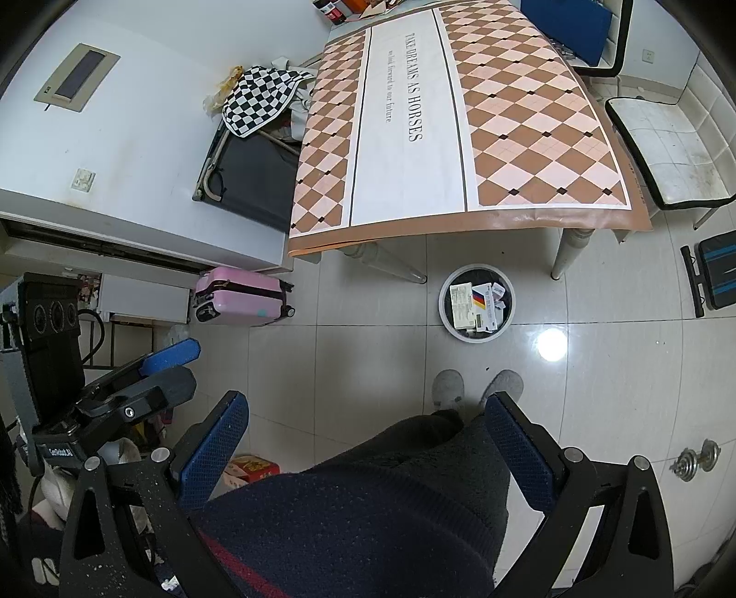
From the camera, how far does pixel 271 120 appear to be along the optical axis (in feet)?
3.538

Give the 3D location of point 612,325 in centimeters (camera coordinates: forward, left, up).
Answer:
(76.8, -91.2, -6.2)

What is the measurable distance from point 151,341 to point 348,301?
9.185ft

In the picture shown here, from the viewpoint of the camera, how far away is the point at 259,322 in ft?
5.017

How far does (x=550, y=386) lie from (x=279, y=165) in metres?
1.561

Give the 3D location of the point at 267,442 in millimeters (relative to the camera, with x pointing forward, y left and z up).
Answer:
(1564, 632, -834)

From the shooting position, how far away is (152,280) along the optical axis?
1.886 meters

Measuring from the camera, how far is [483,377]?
101.5 centimetres

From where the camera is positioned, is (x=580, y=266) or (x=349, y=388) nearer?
(x=580, y=266)

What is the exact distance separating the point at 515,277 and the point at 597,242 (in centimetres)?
39.8

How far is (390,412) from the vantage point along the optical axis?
3.946 ft

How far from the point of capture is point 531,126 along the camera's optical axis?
0.359 metres

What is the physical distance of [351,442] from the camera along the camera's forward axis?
1282mm

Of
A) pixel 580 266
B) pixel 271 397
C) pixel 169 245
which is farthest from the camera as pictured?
pixel 271 397

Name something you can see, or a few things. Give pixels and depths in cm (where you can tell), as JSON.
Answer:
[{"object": "pink suitcase", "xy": [239, 294], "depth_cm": 129.5}, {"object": "small dumbbell", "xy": [694, 460]}, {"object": "round white trash bin", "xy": [445, 317]}, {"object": "red-yellow packet", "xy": [253, 466], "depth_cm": 145.0}]

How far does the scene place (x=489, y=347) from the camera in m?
1.018

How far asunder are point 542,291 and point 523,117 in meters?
0.739

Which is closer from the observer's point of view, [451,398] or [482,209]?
[482,209]
